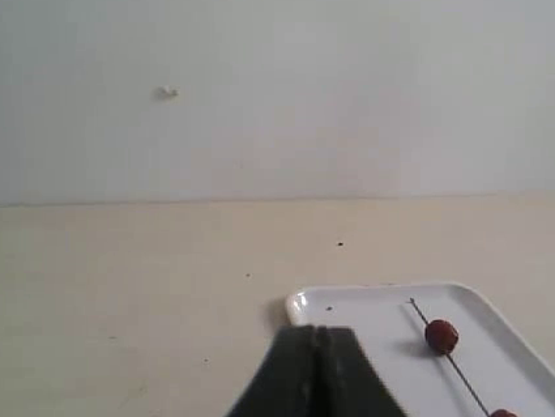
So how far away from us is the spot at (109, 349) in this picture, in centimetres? I'd estimate 47.9 cm.
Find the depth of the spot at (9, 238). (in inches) Maybe 23.9 in.
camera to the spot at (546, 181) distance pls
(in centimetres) Estimated at 88.1 cm.
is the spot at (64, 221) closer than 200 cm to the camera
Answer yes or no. Yes.
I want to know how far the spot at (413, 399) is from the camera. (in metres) Estimated at 0.464 m.
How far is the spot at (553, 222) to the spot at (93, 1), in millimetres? I get 593 mm.
